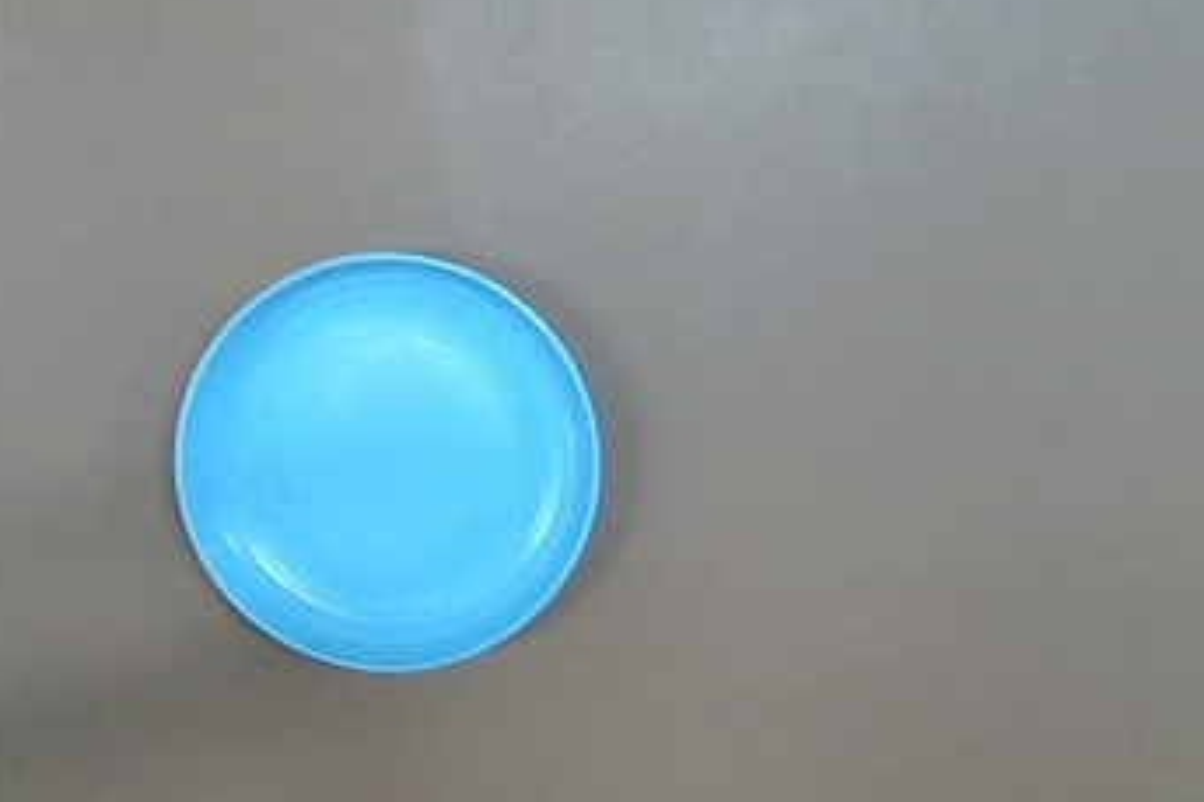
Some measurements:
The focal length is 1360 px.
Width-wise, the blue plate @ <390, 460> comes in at 19.6 centimeters.
